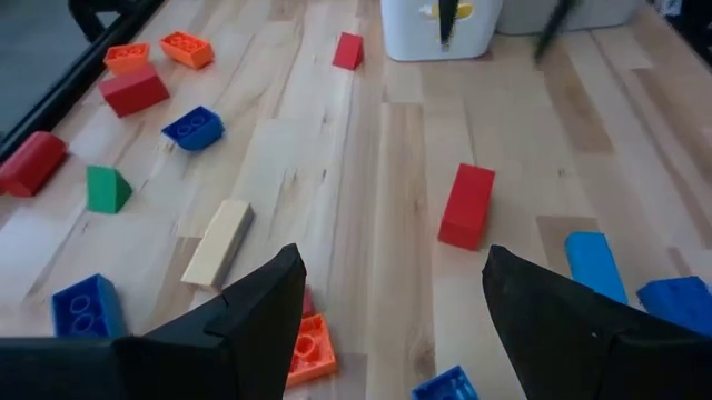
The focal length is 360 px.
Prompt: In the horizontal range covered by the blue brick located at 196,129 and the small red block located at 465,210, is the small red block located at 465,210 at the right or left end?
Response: right

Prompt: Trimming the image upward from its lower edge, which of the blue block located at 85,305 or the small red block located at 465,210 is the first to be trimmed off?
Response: the blue block

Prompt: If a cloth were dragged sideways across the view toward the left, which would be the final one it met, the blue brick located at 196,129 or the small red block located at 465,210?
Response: the blue brick

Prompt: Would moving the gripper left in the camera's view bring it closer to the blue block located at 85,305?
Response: yes

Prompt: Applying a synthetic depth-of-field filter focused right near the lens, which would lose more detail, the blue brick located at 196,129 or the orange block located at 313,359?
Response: the blue brick

